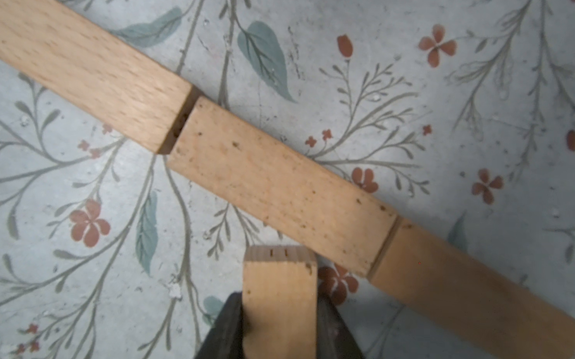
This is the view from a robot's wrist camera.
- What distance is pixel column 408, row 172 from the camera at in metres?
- I'd estimate 0.103 m.
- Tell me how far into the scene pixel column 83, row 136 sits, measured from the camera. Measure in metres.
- The camera is 0.095 m from pixel column 83, row 136.
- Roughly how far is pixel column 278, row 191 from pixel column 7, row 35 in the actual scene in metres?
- Straight line: 0.099 m.
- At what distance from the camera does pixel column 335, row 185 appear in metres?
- Around 0.087 m.
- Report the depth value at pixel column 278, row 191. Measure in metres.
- It's about 0.086 m away.
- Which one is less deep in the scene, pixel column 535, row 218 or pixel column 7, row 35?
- Pixel column 7, row 35.
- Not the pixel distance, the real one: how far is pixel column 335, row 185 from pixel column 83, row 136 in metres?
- Somewhere around 0.094 m.
